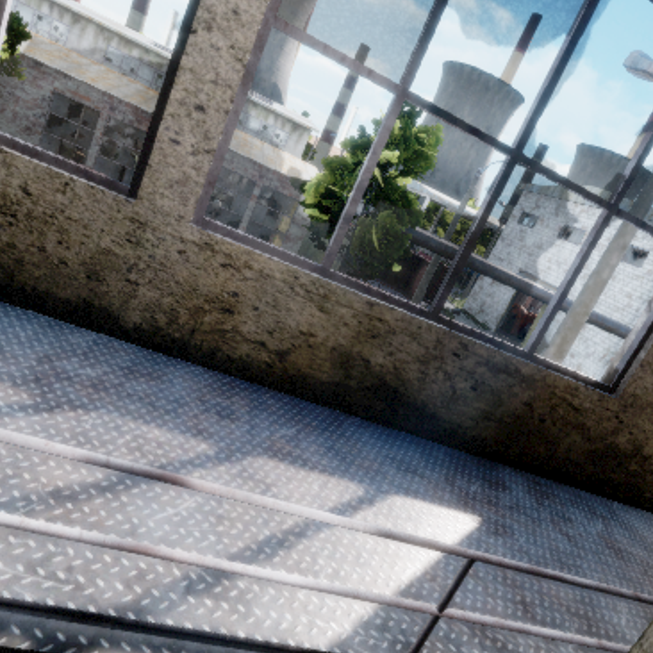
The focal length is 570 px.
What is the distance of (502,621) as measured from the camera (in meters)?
2.04

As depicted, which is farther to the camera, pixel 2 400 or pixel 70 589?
pixel 2 400

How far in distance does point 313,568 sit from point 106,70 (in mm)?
29086

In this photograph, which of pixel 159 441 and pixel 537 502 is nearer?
pixel 159 441

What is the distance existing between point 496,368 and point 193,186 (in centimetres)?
263

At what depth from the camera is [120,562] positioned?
2.14 m

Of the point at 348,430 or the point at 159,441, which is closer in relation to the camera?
the point at 159,441

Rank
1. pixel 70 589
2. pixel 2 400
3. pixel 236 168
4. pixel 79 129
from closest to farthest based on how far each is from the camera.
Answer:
pixel 70 589 < pixel 2 400 < pixel 236 168 < pixel 79 129

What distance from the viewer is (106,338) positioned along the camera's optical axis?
12.9 ft

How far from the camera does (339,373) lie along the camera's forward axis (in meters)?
4.31

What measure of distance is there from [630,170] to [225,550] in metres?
3.86

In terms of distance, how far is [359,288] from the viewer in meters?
4.19

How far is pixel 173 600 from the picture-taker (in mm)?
2070

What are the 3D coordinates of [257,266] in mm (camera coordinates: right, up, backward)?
(-461, 396, -3962)

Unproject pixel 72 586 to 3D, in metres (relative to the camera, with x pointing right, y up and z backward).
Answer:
(-0.87, -0.90, -1.96)

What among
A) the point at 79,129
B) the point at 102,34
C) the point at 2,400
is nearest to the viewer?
the point at 2,400

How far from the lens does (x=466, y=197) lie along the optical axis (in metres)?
27.2

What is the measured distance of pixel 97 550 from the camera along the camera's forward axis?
7.07 feet

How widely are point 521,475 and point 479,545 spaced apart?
161 centimetres

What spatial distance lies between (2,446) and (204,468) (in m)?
0.90

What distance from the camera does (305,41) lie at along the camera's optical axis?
3.64 meters

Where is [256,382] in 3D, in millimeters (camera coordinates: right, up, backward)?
(-515, -424, -4234)

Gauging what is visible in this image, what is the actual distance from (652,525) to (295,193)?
71.6 feet
